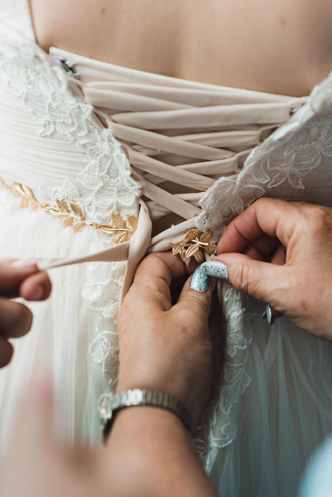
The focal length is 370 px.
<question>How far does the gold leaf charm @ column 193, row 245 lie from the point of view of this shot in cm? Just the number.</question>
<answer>31.5</answer>
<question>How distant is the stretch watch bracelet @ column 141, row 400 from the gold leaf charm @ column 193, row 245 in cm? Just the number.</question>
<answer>13.4</answer>
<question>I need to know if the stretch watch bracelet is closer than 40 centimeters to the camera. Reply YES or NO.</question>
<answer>YES</answer>
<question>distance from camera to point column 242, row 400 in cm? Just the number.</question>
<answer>31.3</answer>
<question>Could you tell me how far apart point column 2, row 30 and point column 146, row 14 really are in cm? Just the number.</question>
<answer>10.4</answer>
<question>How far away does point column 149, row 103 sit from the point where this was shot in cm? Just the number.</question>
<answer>27.0</answer>
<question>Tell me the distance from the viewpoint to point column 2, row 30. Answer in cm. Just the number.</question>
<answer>26.7</answer>
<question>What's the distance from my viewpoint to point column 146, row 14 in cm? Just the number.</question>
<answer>26.4</answer>
